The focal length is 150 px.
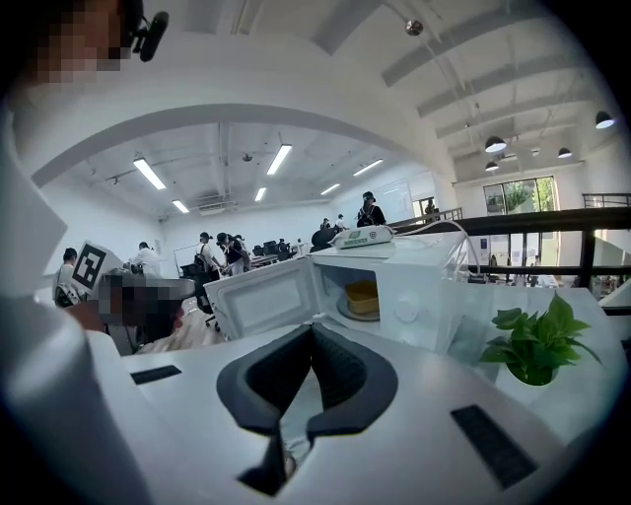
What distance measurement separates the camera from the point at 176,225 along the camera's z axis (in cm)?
443.2

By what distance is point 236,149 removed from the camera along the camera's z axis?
3.065 m

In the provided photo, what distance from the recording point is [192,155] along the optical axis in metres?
2.484

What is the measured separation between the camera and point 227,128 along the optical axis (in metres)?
2.166

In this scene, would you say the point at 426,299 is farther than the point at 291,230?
No

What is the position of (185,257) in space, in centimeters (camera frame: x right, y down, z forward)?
(-471.6, 36.6, 458.8)

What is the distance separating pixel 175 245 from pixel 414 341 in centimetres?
674.7

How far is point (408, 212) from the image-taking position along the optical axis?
15.045 feet

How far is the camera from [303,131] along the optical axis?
3.165 meters

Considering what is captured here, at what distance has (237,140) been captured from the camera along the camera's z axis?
2771 millimetres

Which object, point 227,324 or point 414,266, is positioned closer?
point 414,266

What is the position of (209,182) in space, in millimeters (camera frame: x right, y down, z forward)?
(-3223, -2037, 3924)

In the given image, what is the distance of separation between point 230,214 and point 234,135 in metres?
3.235

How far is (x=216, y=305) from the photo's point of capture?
1.275 ft

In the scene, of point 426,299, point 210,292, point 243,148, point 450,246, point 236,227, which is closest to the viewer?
point 426,299

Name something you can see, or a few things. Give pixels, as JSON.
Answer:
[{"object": "yellowish container", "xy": [363, 295]}]

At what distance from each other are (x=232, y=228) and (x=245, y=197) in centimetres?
131.7

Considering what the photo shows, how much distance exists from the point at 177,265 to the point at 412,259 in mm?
6667
